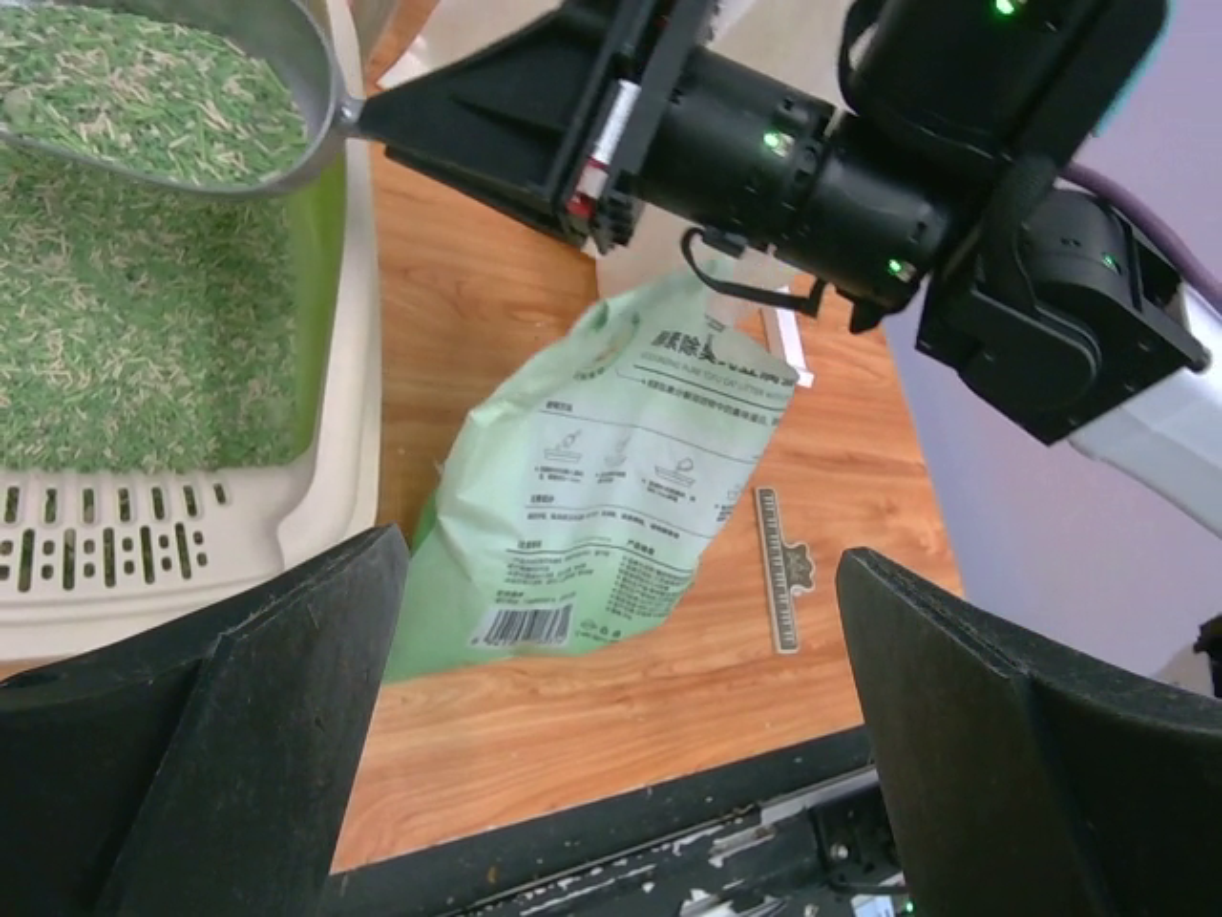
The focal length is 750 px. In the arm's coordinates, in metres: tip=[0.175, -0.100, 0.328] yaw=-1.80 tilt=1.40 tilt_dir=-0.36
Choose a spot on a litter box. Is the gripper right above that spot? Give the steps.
Litter box: pixel (107, 554)
Spot straight below the gripper: (254, 730)
Gap right in the image ~ -0.087 m
Gap up in the image ~ 0.047 m
Image right, in the arm's axes = (cos(yaw), sin(yaw)) = (cos(-1.80), sin(-1.80)) = (-0.227, -0.974)
Image up, in the arm's axes = (-sin(yaw), cos(yaw)) = (0.974, -0.227)
Move = gap right * image right + gap up * image up = -0.087 * (-0.227, -0.974) + 0.047 * (0.974, -0.227) = (0.066, 0.074) m
Goal = tip + move = (0.175, -0.100) + (0.066, 0.074) = (0.241, -0.026) m
Distance to move = sqrt(0.066**2 + 0.074**2) = 0.099 m
Lined up (within 0.02 m)? 0.099 >= 0.02, so no
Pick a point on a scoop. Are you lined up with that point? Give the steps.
Scoop: pixel (273, 29)
Spot straight below the gripper: (254, 730)
Gap right in the image ~ -0.094 m, after correcting for the viewing angle (in raw pixels, the point is right of the landing spot)
Gap up in the image ~ 0.221 m
Image right, in the arm's axes = (cos(yaw), sin(yaw)) = (cos(-1.80), sin(-1.80)) = (-0.227, -0.974)
Image up, in the arm's axes = (-sin(yaw), cos(yaw)) = (0.974, -0.227)
Move = gap right * image right + gap up * image up = -0.094 * (-0.227, -0.974) + 0.221 * (0.974, -0.227) = (0.237, 0.041) m
Goal = tip + move = (0.175, -0.100) + (0.237, 0.041) = (0.412, -0.059) m
Distance to move = sqrt(0.237**2 + 0.041**2) = 0.241 m
Lined up (within 0.02 m)? 0.241 >= 0.02, so no
